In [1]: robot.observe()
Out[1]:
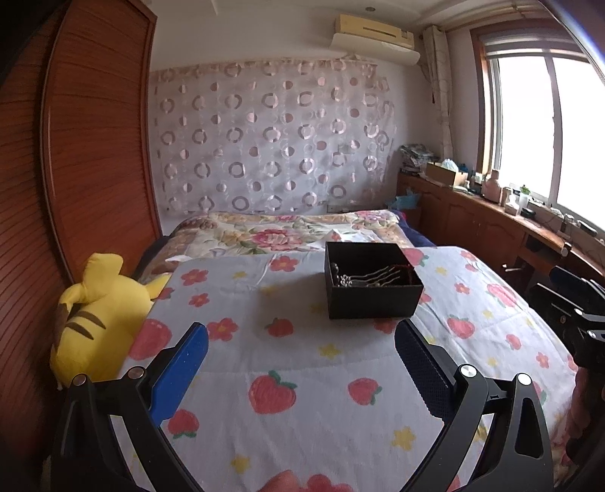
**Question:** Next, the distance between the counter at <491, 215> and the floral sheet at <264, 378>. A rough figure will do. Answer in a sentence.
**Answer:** The estimated distance from the floral sheet at <264, 378> to the counter at <491, 215> is 159 cm.

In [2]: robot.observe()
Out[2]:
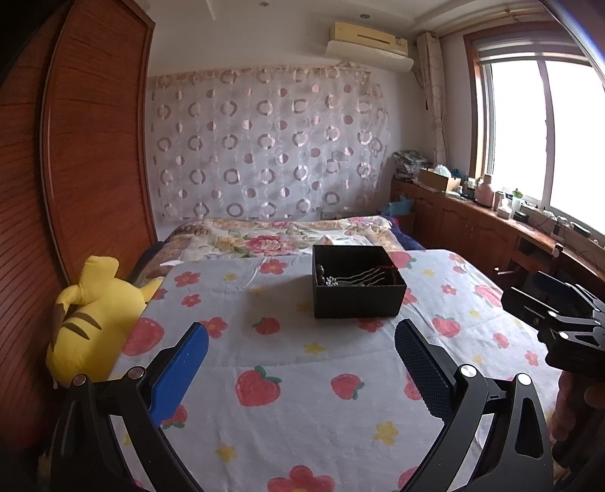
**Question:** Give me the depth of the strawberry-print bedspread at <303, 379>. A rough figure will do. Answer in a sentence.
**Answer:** The strawberry-print bedspread at <303, 379> has a depth from the camera of 23 cm.

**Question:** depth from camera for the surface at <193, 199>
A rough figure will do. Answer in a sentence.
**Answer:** The surface at <193, 199> lies at roughly 199 cm from the camera.

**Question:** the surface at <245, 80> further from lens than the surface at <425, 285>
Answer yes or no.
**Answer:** Yes

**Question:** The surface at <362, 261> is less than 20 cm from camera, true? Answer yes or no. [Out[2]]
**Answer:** No

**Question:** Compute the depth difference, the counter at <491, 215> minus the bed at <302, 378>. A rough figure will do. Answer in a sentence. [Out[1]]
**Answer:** The additional distance from the camera to the counter at <491, 215>, beyond the bed at <302, 378>, is 88 cm.

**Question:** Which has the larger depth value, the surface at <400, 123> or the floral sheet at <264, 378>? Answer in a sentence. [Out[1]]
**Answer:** Looking at the surface at <400, 123> and the floral sheet at <264, 378>, the one further back is the surface at <400, 123>.

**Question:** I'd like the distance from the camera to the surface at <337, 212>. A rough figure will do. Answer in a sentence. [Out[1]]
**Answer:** The surface at <337, 212> appears at a camera distance of 227 cm.

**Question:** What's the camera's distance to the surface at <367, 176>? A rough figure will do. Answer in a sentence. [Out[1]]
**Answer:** The surface at <367, 176> is at a depth of 212 cm.

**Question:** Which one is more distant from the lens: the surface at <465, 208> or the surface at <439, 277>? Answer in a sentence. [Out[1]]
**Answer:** Seen from the camera, of the surface at <465, 208> and the surface at <439, 277> the further one is the surface at <465, 208>.

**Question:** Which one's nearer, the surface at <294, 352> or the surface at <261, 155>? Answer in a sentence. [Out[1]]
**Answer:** Looking at the surface at <294, 352> and the surface at <261, 155>, the camera sits closer to the surface at <294, 352>.

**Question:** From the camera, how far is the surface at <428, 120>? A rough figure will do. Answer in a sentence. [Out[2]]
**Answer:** The picture puts the surface at <428, 120> at a depth of 182 cm.

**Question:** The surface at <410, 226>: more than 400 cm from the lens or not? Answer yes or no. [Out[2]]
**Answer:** No

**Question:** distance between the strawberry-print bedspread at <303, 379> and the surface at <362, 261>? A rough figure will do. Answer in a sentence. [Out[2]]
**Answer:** distance from the strawberry-print bedspread at <303, 379> to the surface at <362, 261> is roughly 24 cm

